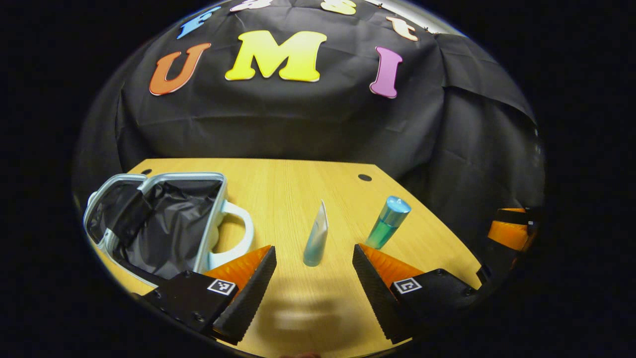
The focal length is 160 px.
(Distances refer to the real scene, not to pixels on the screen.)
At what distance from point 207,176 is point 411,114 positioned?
33.32 inches

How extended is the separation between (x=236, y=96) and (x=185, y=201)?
0.433 meters

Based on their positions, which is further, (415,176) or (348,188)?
(415,176)

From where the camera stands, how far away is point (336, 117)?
1.858ft

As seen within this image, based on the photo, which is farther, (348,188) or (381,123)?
(381,123)

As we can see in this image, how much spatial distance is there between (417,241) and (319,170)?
1.352 ft

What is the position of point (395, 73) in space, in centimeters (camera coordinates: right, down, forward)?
(34.6, -53.3, 47.0)

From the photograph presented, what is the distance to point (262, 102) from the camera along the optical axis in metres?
0.476

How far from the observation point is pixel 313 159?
661 mm

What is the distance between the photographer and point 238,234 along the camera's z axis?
25.3cm

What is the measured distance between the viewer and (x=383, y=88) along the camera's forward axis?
511mm

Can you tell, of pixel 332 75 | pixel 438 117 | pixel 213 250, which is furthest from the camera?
pixel 438 117

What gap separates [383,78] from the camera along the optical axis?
48.4 centimetres

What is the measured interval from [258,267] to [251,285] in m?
0.025

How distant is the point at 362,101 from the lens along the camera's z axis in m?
0.543

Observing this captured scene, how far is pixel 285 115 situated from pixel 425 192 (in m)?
0.815

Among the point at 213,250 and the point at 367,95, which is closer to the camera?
the point at 213,250

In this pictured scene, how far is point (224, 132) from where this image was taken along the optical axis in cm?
50.0

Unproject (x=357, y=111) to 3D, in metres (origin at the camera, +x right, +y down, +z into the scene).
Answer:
(0.164, -0.318, 0.567)

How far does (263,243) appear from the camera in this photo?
0.250 metres

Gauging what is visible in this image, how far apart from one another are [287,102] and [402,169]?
66.6cm

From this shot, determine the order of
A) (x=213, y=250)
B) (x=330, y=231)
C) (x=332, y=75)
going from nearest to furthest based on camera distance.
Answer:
(x=213, y=250) → (x=330, y=231) → (x=332, y=75)

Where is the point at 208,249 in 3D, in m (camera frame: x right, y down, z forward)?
(-0.148, 0.108, 0.158)
